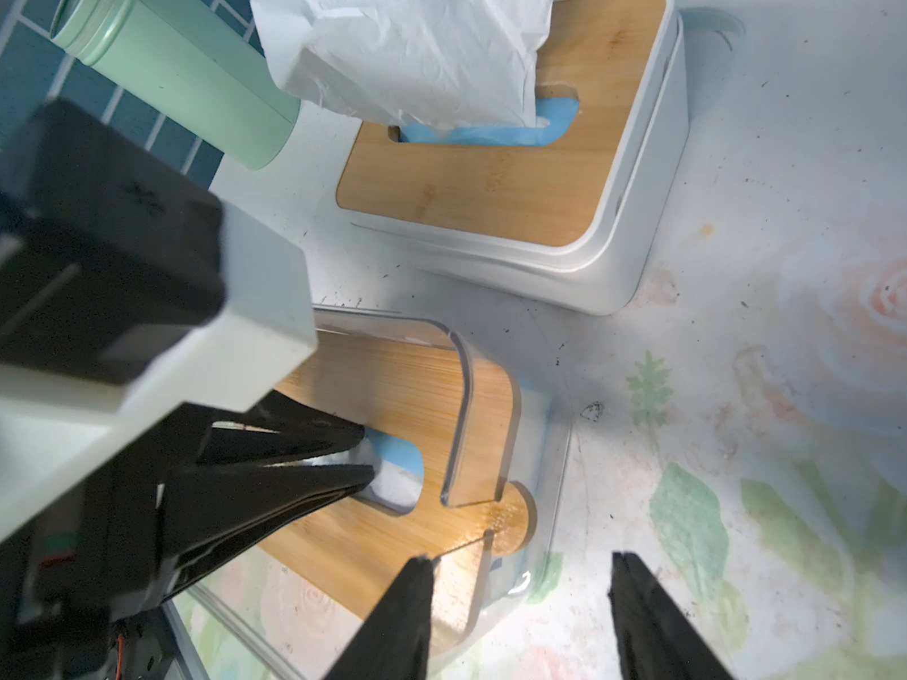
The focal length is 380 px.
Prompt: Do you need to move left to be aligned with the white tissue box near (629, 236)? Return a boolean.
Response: false

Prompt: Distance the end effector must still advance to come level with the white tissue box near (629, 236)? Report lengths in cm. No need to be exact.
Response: About 12 cm, forward only.

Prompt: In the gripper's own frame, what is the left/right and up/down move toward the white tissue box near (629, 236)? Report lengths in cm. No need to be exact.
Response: You'd move 5 cm right and 5 cm up.

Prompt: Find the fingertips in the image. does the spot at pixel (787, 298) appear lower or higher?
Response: The spot at pixel (787, 298) is higher in the image.

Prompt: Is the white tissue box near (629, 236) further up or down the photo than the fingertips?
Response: In the photo, the white tissue box near (629, 236) appears further up.

